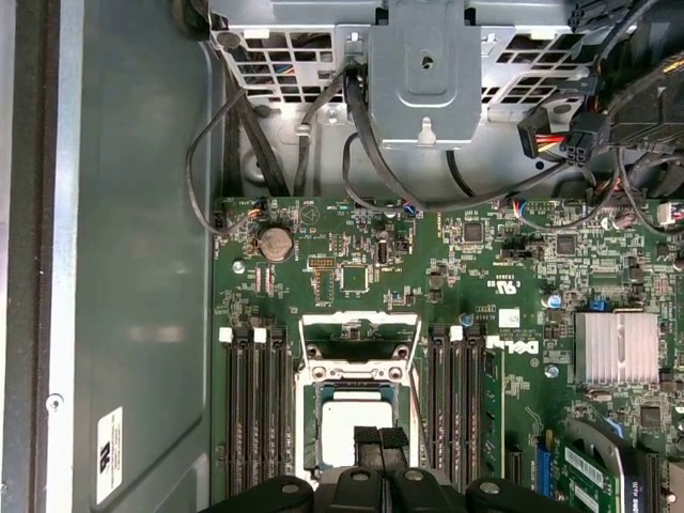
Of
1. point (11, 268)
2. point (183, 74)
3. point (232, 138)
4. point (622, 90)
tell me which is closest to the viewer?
point (11, 268)

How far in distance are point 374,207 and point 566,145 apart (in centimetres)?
11.1

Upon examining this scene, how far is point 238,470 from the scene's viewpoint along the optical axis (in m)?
0.260

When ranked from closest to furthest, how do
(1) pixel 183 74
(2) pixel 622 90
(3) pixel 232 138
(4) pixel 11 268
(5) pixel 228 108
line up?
(4) pixel 11 268 < (2) pixel 622 90 < (1) pixel 183 74 < (5) pixel 228 108 < (3) pixel 232 138

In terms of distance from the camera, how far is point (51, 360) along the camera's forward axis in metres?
0.116

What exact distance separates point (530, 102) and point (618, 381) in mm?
180

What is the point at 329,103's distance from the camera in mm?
274

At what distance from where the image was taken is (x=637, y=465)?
0.634 feet

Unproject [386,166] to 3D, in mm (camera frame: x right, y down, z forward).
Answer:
(21, -47, 205)

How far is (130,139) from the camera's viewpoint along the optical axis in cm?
16.9

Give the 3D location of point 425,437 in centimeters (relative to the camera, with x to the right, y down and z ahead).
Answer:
(5.2, 10.8, 25.9)

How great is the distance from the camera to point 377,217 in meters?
0.265

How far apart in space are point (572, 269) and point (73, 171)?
0.264 metres

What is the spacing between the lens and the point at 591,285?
0.262m

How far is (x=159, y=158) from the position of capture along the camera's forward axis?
19.5cm

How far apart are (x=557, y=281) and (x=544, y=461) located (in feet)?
0.355

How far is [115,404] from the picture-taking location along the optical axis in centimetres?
15.9

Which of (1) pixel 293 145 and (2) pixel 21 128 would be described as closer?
(2) pixel 21 128

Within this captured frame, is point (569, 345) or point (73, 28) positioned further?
point (569, 345)

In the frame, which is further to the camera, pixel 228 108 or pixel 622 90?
pixel 228 108

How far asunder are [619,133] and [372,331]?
168 mm

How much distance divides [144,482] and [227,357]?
88 millimetres

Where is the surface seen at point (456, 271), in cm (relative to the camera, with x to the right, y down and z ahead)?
(7.2, 0.6, 26.3)
